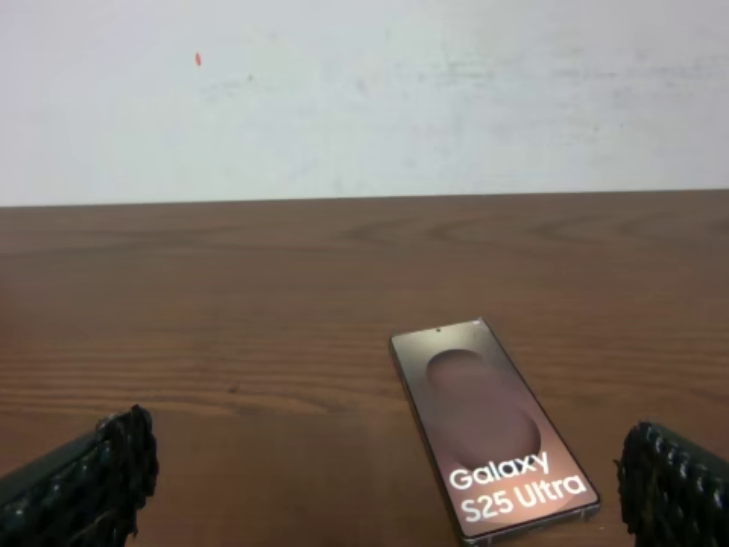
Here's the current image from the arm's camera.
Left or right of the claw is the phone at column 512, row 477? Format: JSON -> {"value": "right"}
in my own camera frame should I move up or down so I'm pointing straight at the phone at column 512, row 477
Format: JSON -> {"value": "down"}
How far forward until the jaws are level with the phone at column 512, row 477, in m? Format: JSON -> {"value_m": 0.113}
